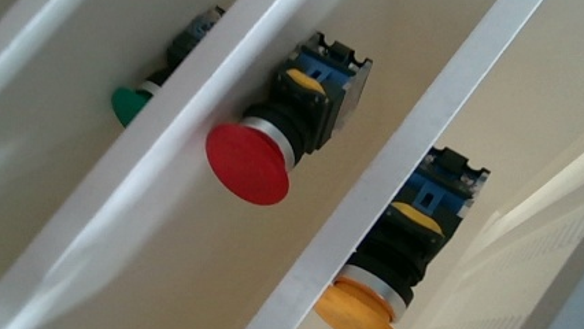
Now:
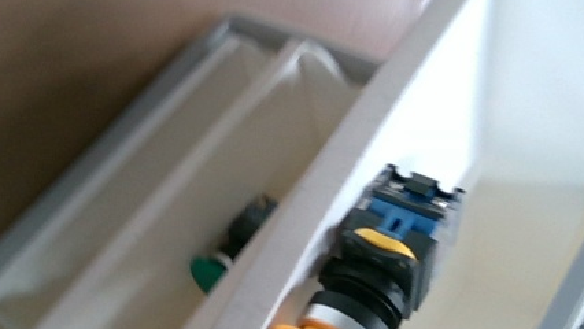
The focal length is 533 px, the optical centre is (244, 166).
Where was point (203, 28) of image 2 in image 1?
out of view
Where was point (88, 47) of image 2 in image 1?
out of view
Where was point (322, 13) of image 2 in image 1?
out of view
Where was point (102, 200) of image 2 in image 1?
out of view
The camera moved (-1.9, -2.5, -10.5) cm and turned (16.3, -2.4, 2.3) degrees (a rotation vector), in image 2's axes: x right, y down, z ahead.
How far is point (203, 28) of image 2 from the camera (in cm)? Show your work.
Match in image 1: out of view, so can't triangulate
Depth by eye ≈ 39.6 cm
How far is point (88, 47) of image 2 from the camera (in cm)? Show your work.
Match in image 1: out of view, so can't triangulate
Depth by eye ≈ 32.4 cm
